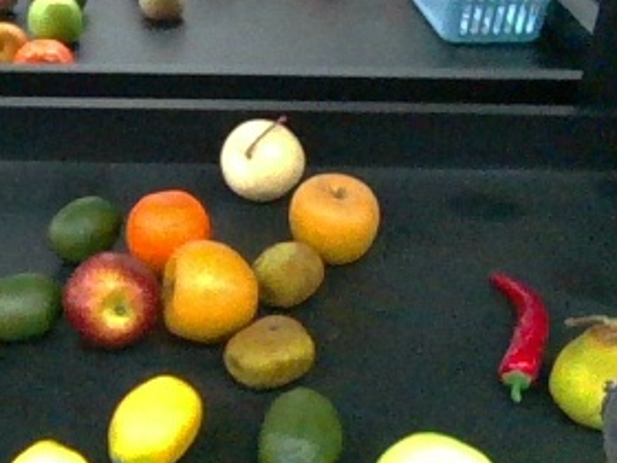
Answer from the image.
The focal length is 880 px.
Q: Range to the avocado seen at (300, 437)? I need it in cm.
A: Somewhere near 61.0 cm.
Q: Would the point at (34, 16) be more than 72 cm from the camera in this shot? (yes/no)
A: yes
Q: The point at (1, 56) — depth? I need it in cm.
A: Roughly 119.7 cm from the viewpoint.
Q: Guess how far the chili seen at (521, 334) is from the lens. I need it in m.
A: That's 0.768 m.
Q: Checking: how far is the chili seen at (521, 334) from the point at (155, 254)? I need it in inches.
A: My estimate is 12.5 in.
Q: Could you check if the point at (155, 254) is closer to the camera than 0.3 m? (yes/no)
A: no
